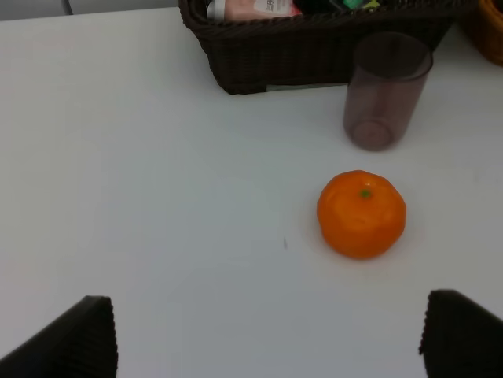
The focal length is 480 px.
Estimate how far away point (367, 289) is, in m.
0.41
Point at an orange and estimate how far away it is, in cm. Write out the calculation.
Location: (361, 213)
Edge pixels: (328, 182), (391, 245)
Apparent size = sqrt((391 - 328)^2 + (245 - 182)^2) = 89 px
True size: about 7.5 cm
Distance = focal length * true size / apparent size = 480 * 7.5 / 89 = 40.4 cm
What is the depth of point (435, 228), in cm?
44.3
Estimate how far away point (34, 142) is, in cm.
51.1
